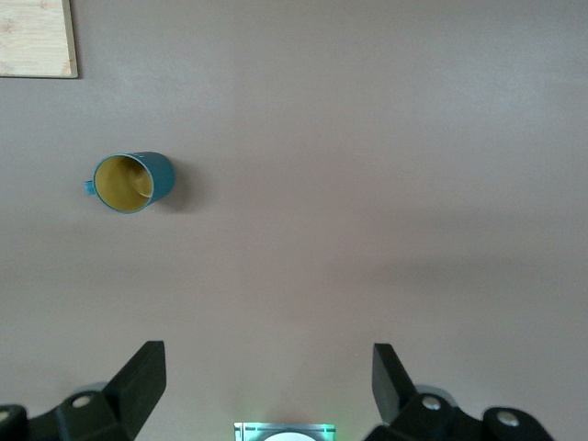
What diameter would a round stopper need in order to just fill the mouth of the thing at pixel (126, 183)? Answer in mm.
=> 74
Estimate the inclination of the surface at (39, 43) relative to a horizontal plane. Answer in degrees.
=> 1
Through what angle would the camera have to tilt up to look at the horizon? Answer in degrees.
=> 76
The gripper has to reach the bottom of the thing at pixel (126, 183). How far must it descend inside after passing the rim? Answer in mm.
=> 89
